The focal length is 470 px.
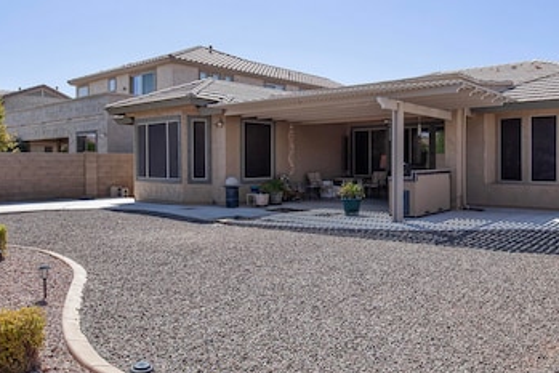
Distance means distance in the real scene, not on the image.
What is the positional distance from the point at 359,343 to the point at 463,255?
154 inches

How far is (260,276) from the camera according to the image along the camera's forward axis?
651cm

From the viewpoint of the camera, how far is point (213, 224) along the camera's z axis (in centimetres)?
1172

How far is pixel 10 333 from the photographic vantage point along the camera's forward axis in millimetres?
3780

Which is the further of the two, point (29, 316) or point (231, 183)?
point (231, 183)

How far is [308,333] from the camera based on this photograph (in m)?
4.31

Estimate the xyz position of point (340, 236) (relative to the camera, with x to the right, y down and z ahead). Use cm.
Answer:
(128, 100, 959)

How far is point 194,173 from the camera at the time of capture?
1564 cm

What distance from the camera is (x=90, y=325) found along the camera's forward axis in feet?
15.9

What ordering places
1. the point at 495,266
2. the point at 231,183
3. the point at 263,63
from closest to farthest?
the point at 495,266, the point at 231,183, the point at 263,63

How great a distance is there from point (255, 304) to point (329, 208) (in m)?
8.51

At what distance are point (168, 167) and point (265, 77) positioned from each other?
1257 cm

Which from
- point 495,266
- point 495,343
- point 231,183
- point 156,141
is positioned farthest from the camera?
point 156,141

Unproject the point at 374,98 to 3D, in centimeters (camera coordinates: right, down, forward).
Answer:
(224, -207, 1077)

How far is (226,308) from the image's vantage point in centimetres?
518

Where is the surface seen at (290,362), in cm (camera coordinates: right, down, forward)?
(11, 134, 370)

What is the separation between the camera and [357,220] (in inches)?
446

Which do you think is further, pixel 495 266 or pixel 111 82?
pixel 111 82

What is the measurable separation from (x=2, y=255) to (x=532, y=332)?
25.1 ft

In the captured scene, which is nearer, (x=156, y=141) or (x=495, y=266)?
(x=495, y=266)

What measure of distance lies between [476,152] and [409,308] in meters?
9.79

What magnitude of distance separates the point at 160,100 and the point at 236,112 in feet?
9.73

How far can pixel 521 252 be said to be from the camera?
23.7ft
